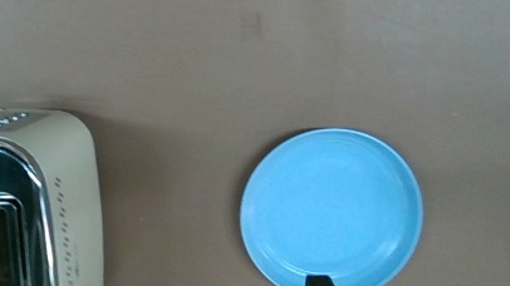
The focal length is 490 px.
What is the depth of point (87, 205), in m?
0.488
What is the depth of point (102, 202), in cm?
56.2
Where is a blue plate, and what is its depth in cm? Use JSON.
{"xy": [332, 203], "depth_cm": 55.0}
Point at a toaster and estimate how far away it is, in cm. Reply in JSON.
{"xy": [8, 178], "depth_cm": 37.1}
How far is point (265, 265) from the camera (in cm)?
54.9
